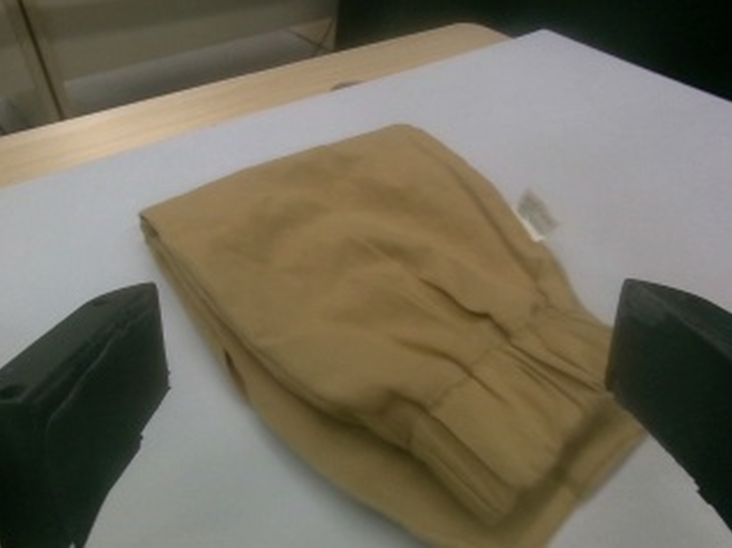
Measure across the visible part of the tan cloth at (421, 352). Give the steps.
Real size ≈ 21.8 cm
Edge pixels: (259, 166), (565, 517)
Size in the image = √((565 − 259)² + (517 − 166)²) = 466 px
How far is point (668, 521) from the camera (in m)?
0.181
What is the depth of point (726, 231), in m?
0.308
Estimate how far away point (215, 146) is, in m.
0.333
